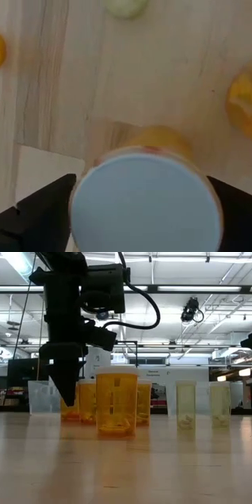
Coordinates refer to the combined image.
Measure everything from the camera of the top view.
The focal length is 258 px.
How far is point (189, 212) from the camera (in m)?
0.071
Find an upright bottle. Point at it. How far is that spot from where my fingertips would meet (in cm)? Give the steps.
Where the fingertips would meet: pixel (142, 190), depth ≈ 11.0 cm
Upright bottle: pixel (142, 214), depth ≈ 7.3 cm
Forward = object depth - fingertip depth = 7.3 - 11.0 = -3.7 cm
Right of the fingertips ≈ -0.3 cm
Down from the fingertips ≈ 0.1 cm
Total distance = √(forward² + right² + down²) = √((-3.7)² + (-0.3)² + 0.1²) = 3.7 cm
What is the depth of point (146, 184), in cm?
7.1
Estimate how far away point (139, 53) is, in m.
0.129
